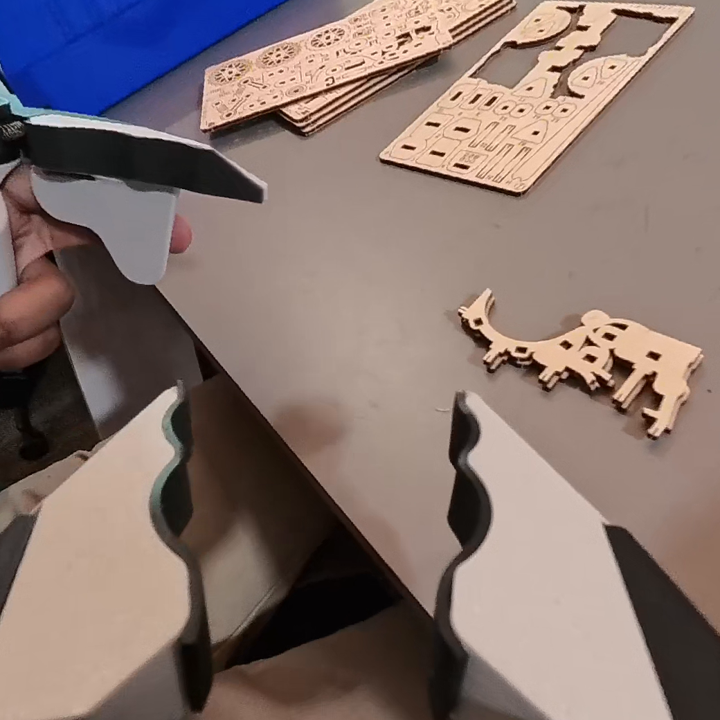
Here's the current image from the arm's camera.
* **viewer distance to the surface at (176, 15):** 0.469 m
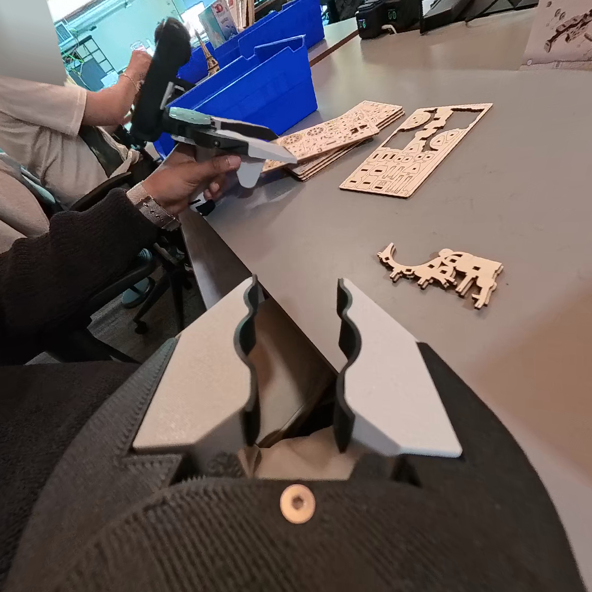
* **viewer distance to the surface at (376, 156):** 0.348 m
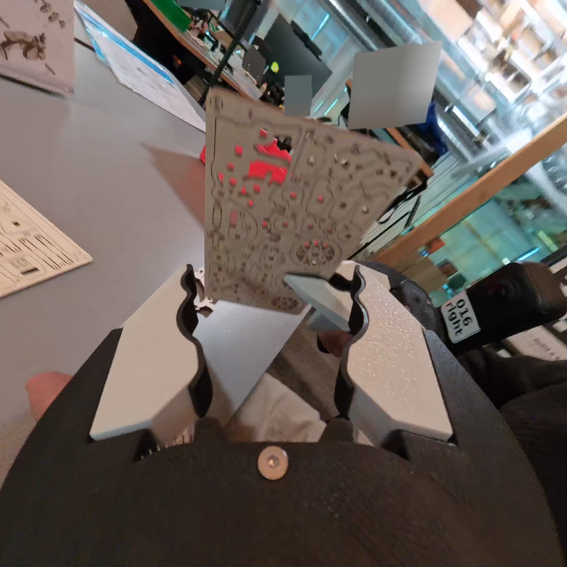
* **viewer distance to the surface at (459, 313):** 0.223 m
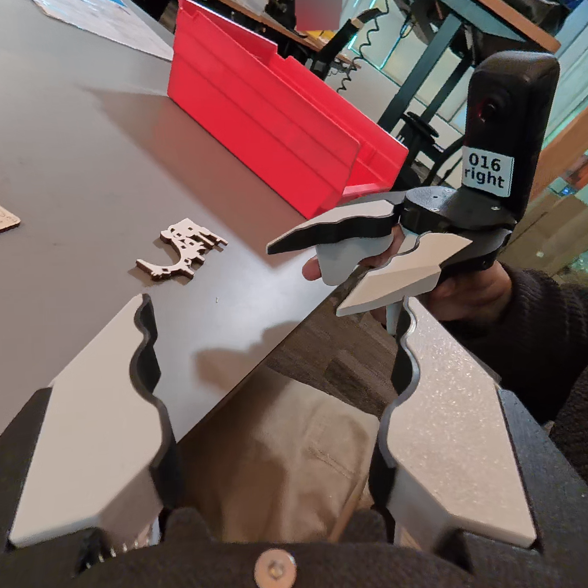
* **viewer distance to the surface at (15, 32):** 0.394 m
